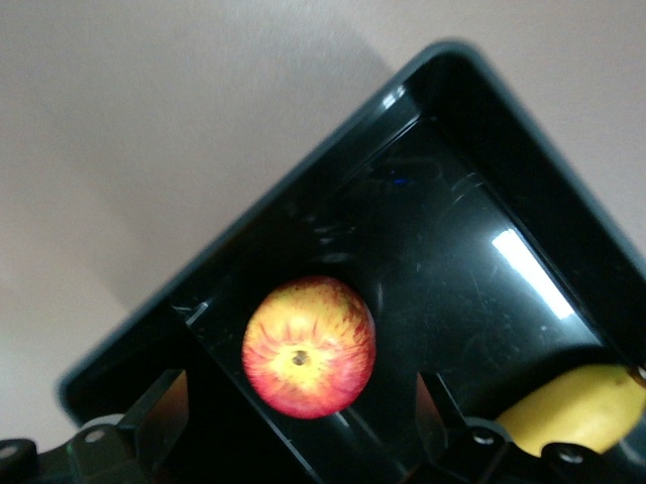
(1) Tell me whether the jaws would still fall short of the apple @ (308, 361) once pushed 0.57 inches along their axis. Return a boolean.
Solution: True
